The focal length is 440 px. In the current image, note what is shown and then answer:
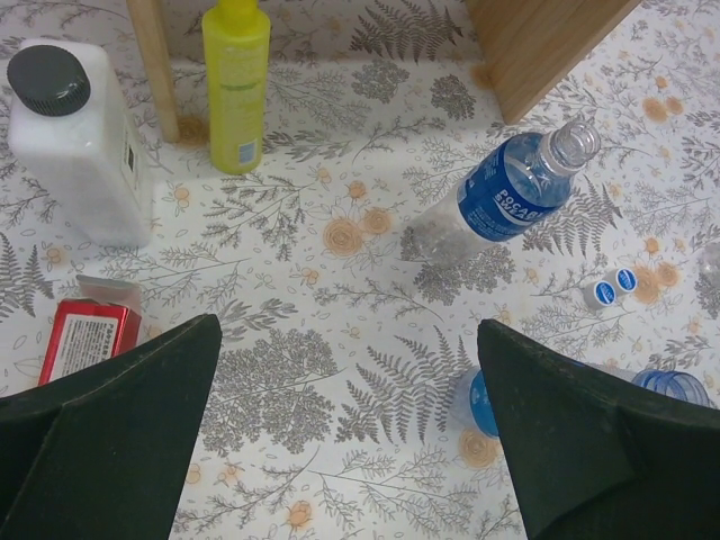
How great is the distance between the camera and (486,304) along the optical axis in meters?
0.46

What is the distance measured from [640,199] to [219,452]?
566 mm

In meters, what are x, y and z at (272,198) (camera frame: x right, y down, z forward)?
(-0.077, -0.074, 0.432)

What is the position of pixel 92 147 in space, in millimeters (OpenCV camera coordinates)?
(-147, -72, 248)

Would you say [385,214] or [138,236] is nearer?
[138,236]

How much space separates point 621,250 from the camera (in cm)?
52.3

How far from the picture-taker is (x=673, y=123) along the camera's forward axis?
0.61m

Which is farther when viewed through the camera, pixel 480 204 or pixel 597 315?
pixel 597 315

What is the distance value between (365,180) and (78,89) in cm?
27.9

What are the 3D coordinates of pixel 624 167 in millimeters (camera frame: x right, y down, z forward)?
(352, -138, 561)

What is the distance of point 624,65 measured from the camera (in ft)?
2.02

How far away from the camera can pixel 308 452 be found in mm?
378

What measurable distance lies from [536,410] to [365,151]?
0.40 metres

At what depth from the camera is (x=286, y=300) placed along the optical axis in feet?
1.34

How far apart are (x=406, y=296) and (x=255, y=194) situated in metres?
0.18

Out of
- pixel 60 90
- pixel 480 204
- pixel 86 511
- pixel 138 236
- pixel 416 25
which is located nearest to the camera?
pixel 86 511

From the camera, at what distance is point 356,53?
504 millimetres

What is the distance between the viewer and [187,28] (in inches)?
18.10

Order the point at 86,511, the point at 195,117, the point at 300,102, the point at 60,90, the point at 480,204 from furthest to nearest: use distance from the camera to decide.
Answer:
1. the point at 300,102
2. the point at 195,117
3. the point at 480,204
4. the point at 60,90
5. the point at 86,511

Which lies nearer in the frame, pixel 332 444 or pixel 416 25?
pixel 332 444

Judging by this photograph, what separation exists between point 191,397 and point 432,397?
0.33 meters

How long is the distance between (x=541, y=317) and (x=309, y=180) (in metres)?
0.28

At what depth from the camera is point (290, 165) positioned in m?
0.45
